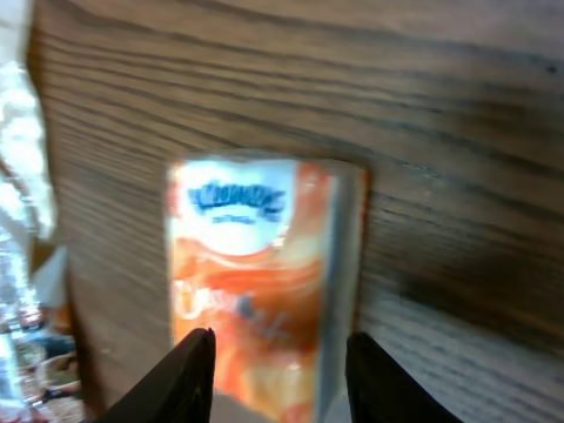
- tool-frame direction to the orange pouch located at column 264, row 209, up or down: Up.
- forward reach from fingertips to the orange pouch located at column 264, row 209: 1.5 cm.
